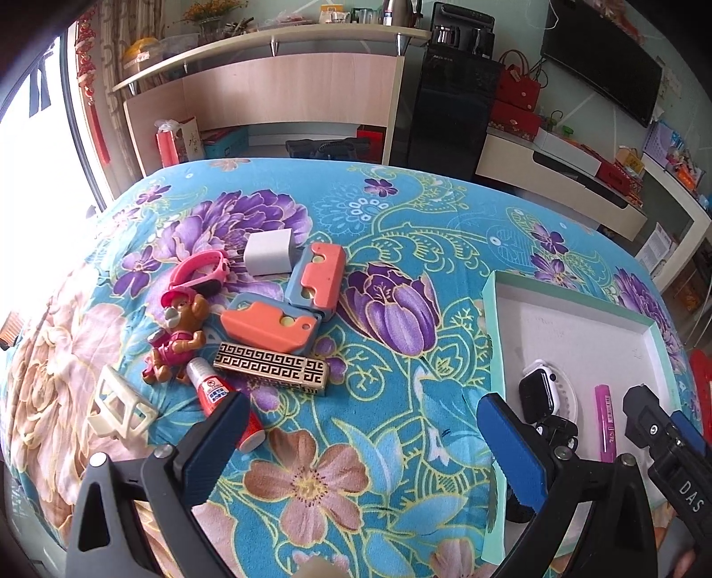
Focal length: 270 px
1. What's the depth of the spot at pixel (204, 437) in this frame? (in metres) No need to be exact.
Approximately 0.07 m.
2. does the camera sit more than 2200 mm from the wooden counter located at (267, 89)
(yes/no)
No.
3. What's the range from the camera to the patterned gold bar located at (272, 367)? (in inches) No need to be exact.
Approximately 7 in.
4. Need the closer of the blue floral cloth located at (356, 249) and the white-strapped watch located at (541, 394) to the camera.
The white-strapped watch.
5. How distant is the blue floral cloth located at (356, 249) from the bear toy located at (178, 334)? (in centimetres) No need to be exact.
Approximately 18 cm.
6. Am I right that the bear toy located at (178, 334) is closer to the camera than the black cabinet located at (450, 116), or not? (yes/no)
Yes.
